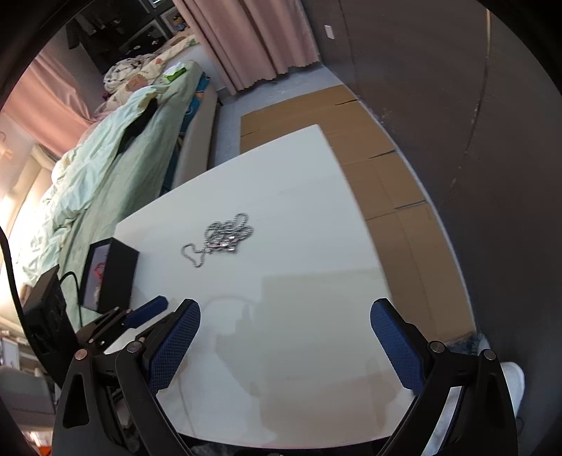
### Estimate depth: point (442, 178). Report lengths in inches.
19.4 inches

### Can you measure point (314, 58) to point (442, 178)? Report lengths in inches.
52.0 inches

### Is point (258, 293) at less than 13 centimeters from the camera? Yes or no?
no

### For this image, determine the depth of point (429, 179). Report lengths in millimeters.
574 millimeters

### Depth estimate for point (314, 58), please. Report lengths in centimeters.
113.2 centimeters

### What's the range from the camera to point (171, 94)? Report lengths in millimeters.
716 millimeters

